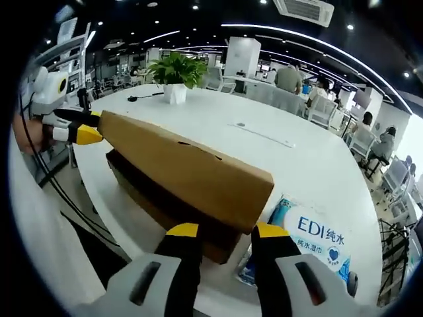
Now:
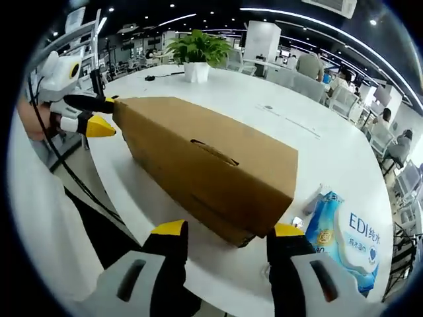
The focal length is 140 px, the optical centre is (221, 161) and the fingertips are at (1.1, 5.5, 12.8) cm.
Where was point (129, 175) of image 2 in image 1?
[115, 201]
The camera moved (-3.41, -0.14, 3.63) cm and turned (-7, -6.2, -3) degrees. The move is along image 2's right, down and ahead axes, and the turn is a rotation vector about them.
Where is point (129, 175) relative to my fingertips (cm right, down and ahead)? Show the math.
In image 1: (115, 201)
Lens distortion: too large to triangulate
Depth ≈ 24.6 cm
Right of the camera ≈ -19.1 cm
Down from the camera ≈ 2.9 cm
Offset = (right, down, depth) - fingertips = (-19.1, 2.9, 24.6) - (1.1, 5.5, 12.8) = (-20.2, -2.6, 11.8) cm
Is that point where the fingertips would close? no
